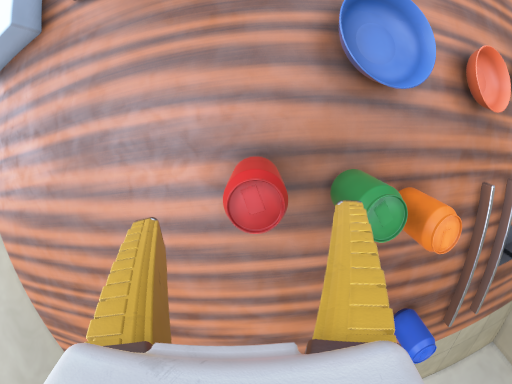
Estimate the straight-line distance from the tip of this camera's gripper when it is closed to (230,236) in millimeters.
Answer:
174

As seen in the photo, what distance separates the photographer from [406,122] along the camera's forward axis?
28.7 cm

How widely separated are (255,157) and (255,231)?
3.93 inches

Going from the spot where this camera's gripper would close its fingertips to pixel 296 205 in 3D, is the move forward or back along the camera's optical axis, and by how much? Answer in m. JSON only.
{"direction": "forward", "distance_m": 0.155}

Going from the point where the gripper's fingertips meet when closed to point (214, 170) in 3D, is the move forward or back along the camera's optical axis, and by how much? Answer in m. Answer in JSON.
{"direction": "forward", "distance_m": 0.142}

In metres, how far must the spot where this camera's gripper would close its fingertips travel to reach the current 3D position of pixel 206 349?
0.118

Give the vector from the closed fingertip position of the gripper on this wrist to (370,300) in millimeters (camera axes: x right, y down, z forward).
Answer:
(42, 9, -101)

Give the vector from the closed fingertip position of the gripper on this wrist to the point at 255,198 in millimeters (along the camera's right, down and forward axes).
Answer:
(6, -19, 39)

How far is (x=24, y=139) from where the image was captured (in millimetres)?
289

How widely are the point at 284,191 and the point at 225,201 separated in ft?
0.172

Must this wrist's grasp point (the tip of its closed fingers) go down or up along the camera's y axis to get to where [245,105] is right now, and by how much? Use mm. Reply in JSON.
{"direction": "up", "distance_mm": 131}

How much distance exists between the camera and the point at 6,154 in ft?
0.969

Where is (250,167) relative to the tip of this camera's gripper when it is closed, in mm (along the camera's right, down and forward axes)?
(1, -47, 55)

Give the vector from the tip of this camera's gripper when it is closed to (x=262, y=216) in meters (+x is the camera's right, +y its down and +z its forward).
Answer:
(0.012, -0.004, 0.045)

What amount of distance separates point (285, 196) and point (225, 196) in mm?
53

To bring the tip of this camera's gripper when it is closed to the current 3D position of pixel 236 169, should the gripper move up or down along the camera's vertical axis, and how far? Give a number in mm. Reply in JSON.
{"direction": "up", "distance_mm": 48}

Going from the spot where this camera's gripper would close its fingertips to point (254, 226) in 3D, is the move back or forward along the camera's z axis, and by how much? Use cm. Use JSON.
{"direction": "forward", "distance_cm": 4.7}

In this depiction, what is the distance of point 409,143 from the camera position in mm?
296

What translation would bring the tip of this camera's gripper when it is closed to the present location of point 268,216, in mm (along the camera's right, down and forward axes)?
(17, -4, 45)

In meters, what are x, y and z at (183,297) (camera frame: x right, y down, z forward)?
(-0.121, 0.176, 0.368)
